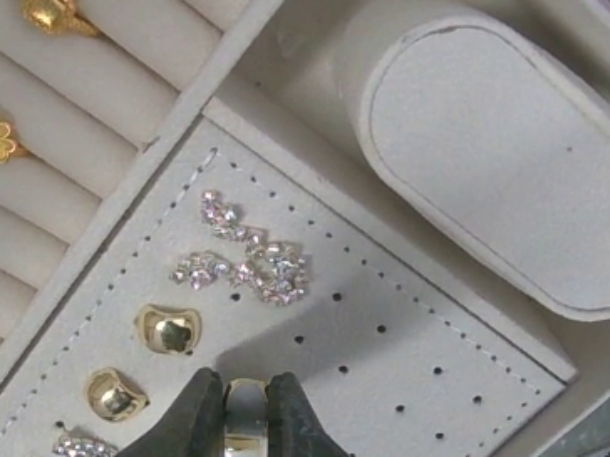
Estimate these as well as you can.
Q1. depth of point (354, 184)
A. 3 inches B. 6 inches
A1. B.

Q2. depth of point (5, 111)
A. 5 inches B. 3 inches
A2. A.

Q3. depth of point (533, 12)
A. 8 inches B. 6 inches
A3. B.

